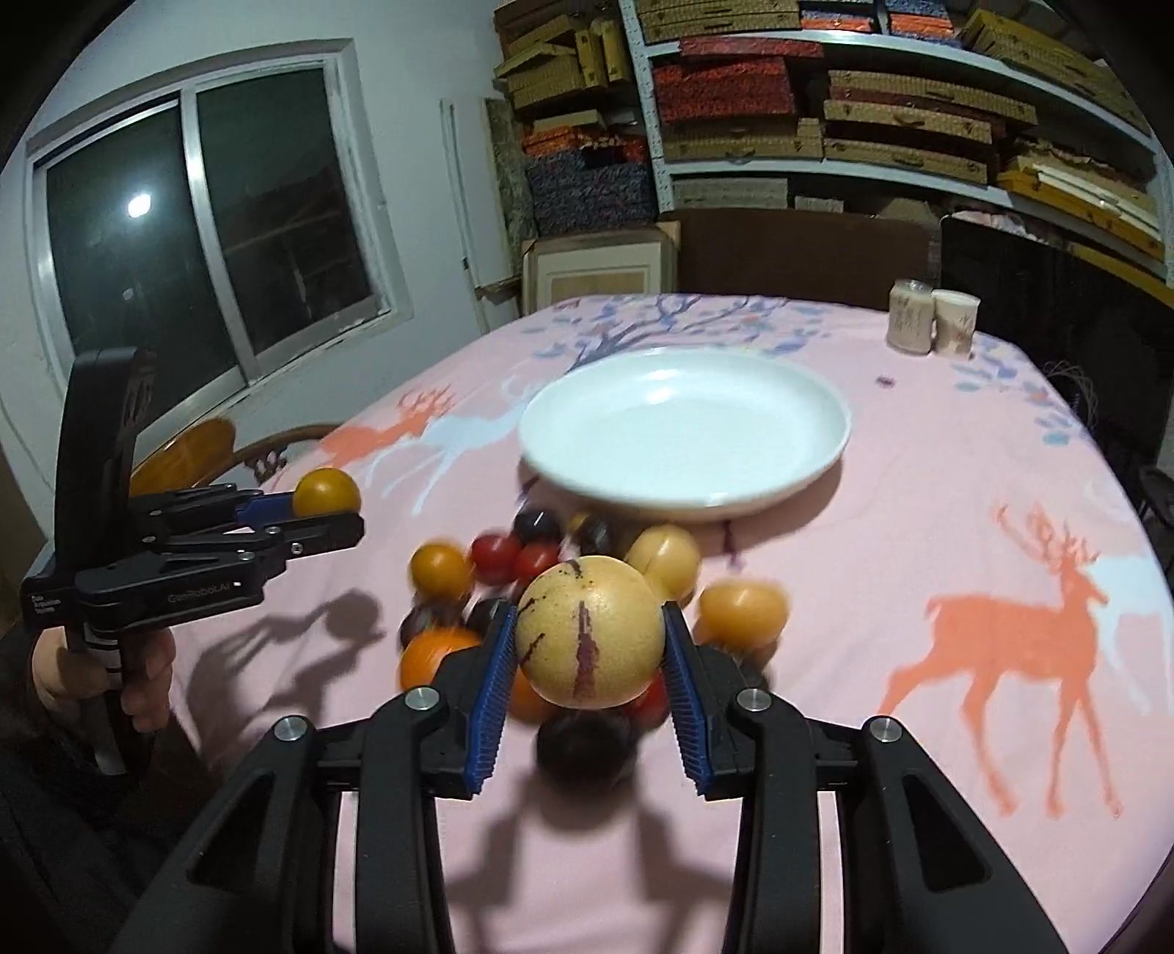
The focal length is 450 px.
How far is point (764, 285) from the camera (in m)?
1.25
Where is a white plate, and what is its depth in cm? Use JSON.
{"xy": [666, 432], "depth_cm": 36.1}
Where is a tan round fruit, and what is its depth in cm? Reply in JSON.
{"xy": [588, 641], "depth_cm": 10.3}
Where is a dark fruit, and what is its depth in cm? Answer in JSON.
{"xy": [585, 753], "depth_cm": 15.4}
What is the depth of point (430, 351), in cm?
150.8
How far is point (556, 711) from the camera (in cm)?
17.8
